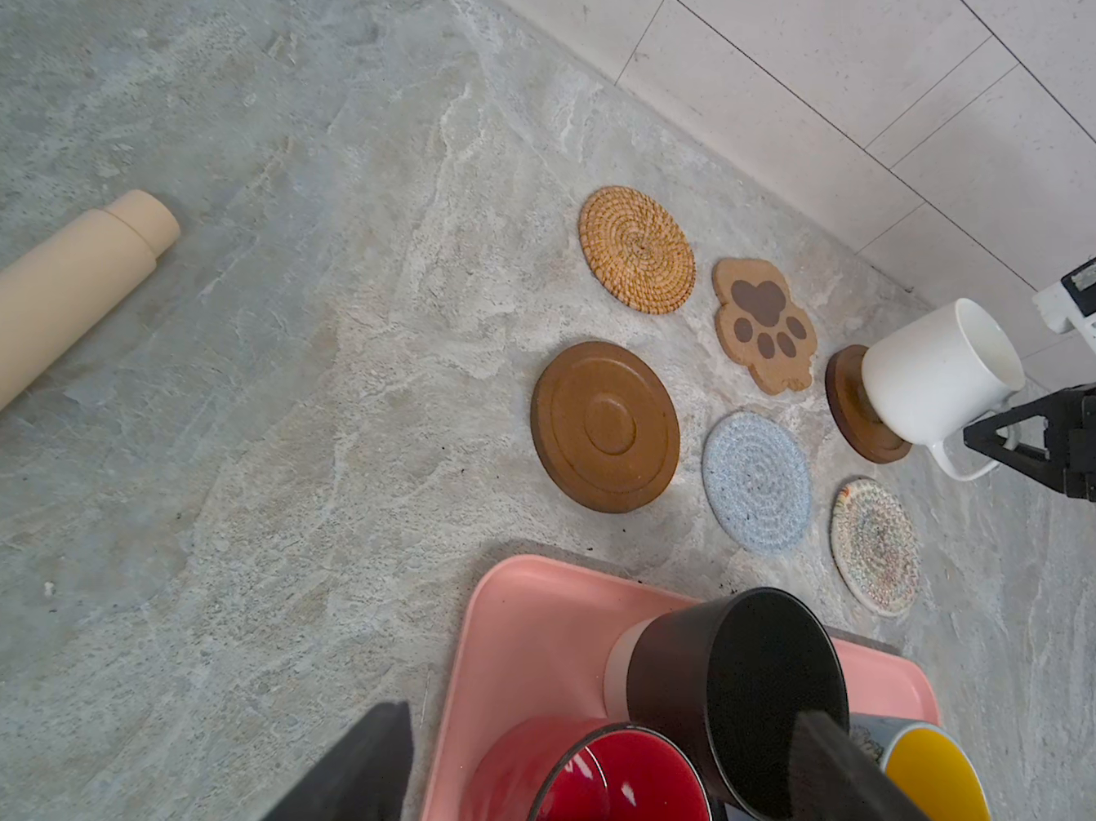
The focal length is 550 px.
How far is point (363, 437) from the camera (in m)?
0.294
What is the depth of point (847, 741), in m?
0.082
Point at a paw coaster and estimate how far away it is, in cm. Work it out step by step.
Pixel: (762, 325)
Edges: (754, 260), (776, 393)
Apparent span = √((776 - 754)² + (393 - 260)²) = 135 px
True span ≈ 12.2 cm
Depth = focal length × true span / apparent span = 550 × 12.2 / 135 = 49.7 cm
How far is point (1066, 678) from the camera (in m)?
0.552
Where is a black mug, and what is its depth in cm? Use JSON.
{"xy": [735, 664], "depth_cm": 30.1}
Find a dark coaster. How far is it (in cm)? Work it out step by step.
Pixel: (604, 416)
Edges: (546, 369), (665, 488)
Apparent span = √((665 - 546)² + (488 - 369)²) = 168 px
True span ≈ 10.8 cm
Depth = focal length × true span / apparent span = 550 × 10.8 / 168 = 35.4 cm
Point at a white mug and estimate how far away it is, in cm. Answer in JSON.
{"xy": [942, 369], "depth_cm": 42.7}
